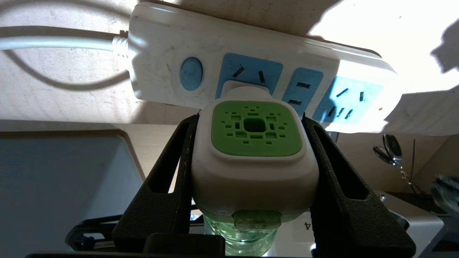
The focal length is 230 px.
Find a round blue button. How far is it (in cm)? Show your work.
Pixel: (190, 73)
Opposite edges: (179, 73), (202, 73)
Size in the image = 202 - 179 = 23 px
Physical size: about 1.3 cm
Depth = focal length * physical size / size in the image = 230 * 1.3 / 23 = 13.0 cm
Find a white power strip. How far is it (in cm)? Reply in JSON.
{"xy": [165, 43], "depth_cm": 12.5}
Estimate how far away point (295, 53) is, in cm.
13.0
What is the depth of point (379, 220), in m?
0.066
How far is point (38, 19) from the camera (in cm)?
13.9
